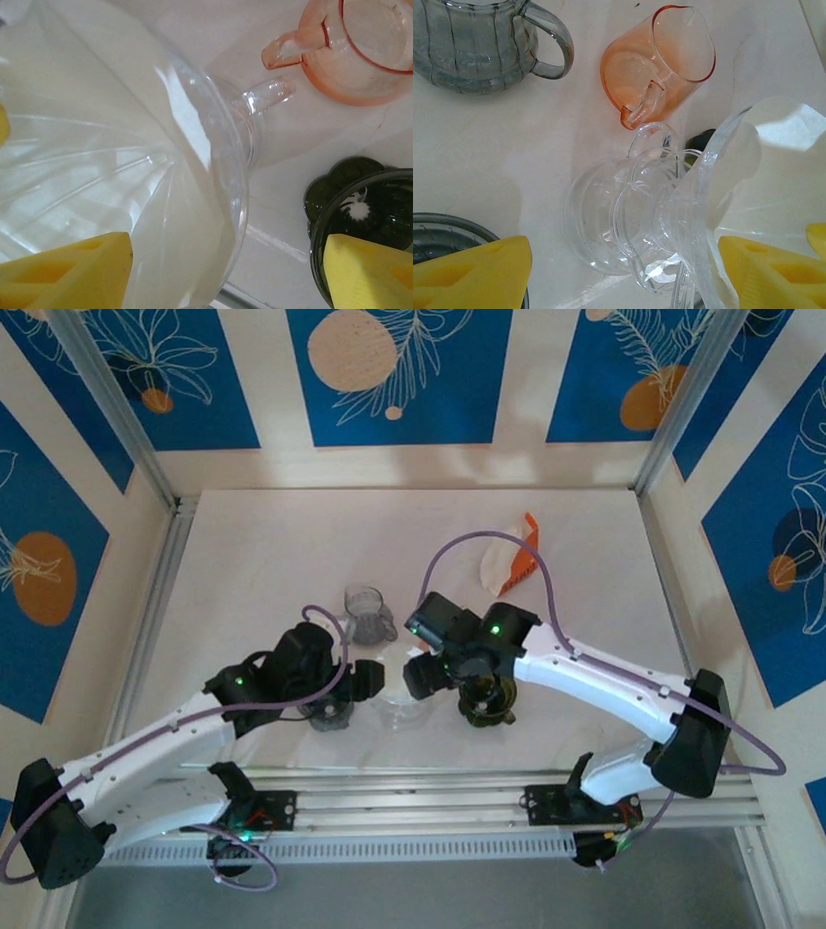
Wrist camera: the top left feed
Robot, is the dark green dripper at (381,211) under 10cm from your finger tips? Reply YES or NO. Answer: NO
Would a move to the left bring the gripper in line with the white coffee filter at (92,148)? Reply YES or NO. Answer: YES
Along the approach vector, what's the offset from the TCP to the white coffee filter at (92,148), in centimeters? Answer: 14.5cm
